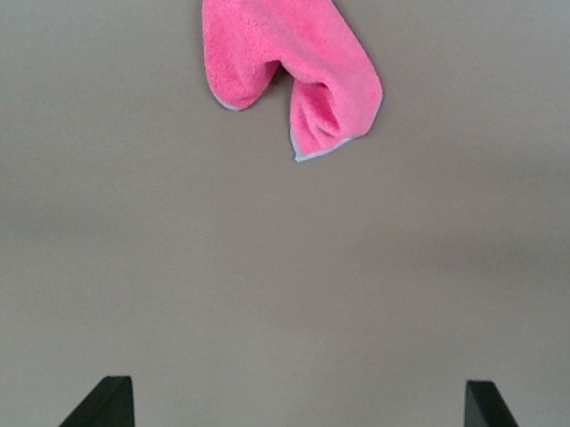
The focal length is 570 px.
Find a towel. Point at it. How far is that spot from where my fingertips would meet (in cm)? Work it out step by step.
Where the fingertips would meet: pixel (304, 391), depth ~ 16.4 cm
Towel: pixel (271, 19), depth ~ 50.2 cm
Forward = object depth - fingertip depth = 50.2 - 16.4 = 33.8 cm
Right of the fingertips ~ -5.2 cm
Down from the fingertips ~ -20.8 cm
Distance = sqrt(forward**2 + right**2 + down**2) = sqrt(33.8**2 + (-5.2)**2 + (-20.8)**2) = 40.0 cm
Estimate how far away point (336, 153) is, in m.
0.57
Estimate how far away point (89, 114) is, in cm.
55.1
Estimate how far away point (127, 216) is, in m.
0.58
